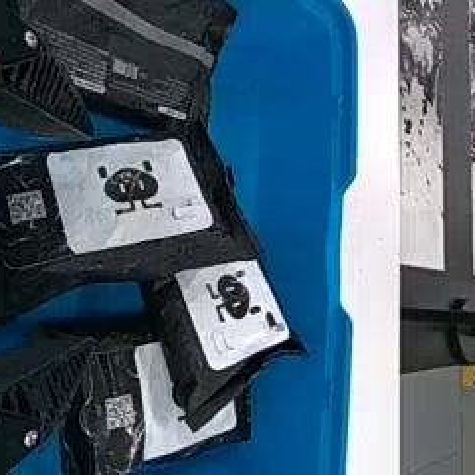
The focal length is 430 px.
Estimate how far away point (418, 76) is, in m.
2.044
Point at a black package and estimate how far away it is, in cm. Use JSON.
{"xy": [111, 210], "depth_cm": 19.4}
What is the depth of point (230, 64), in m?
0.305
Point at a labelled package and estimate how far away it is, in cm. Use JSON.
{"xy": [212, 305], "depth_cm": 23.0}
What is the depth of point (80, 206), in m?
0.189
